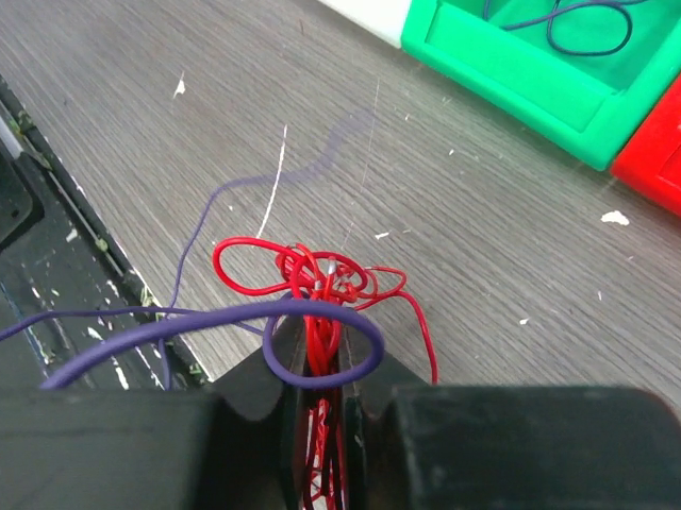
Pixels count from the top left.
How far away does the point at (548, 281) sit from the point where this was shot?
approx. 0.21 metres

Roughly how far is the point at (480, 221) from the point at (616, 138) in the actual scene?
approx. 0.07 metres

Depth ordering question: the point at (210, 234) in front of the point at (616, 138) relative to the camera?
no

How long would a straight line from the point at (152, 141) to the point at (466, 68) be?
approx. 0.21 metres

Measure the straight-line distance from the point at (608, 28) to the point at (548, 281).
approx. 0.14 metres

